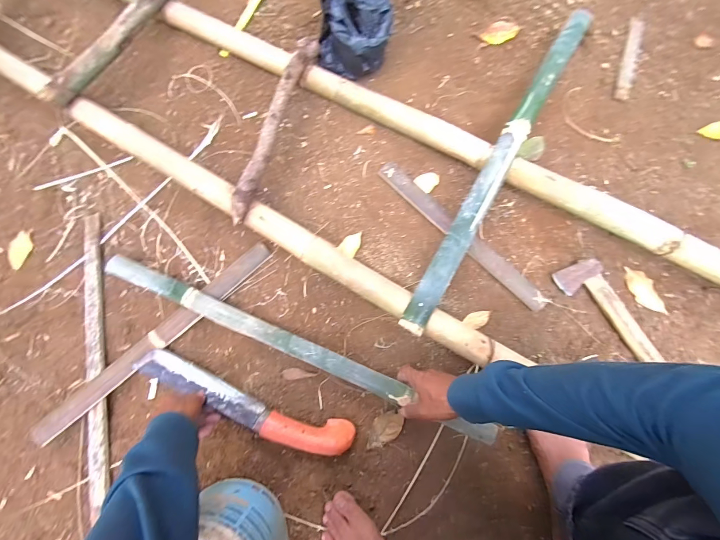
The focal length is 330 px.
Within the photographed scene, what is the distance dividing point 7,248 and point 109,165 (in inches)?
10.12

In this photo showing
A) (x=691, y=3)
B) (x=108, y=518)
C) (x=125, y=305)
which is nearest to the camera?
(x=108, y=518)

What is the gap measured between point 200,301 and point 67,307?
0.887 feet

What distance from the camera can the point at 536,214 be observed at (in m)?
0.666

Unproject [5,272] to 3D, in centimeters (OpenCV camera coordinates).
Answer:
(-72.0, 0.5, 66.1)

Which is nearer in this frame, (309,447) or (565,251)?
(309,447)

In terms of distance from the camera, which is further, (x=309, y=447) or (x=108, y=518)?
(x=309, y=447)

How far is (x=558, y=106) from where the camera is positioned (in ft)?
2.331

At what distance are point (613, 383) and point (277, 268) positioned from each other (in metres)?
0.535

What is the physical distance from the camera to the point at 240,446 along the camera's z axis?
556 millimetres

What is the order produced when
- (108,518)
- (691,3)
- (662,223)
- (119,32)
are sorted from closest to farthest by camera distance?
(108,518), (662,223), (119,32), (691,3)

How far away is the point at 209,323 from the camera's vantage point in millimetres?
619

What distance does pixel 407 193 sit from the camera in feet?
2.162

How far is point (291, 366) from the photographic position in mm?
590

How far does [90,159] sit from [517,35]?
983 millimetres

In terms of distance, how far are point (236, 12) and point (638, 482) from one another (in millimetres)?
1116

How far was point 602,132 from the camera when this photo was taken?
0.703 metres

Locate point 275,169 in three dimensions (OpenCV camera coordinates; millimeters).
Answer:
(-184, -219, 708)

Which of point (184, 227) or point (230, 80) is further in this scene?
point (230, 80)

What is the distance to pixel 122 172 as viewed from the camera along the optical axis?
70.4 centimetres

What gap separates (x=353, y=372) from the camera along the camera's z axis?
0.543 meters

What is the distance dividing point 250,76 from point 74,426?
0.792m

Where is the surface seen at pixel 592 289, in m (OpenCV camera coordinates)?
(0.423, 0.036, 0.594)
